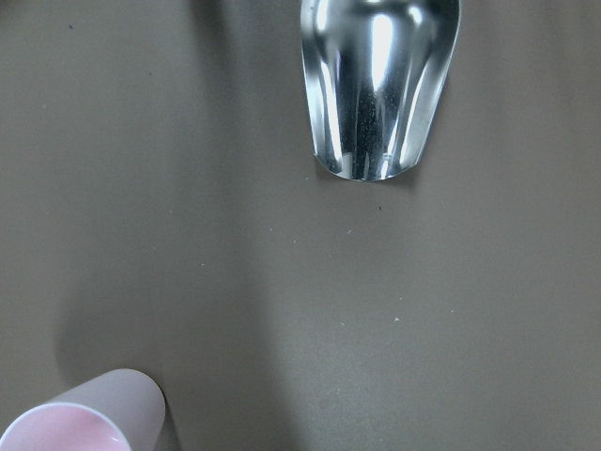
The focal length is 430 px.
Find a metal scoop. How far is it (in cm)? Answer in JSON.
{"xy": [380, 85], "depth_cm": 27.2}
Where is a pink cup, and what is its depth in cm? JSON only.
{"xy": [81, 424], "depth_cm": 29.5}
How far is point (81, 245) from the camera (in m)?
0.309
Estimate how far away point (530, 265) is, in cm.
30.4
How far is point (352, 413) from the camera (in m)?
0.310
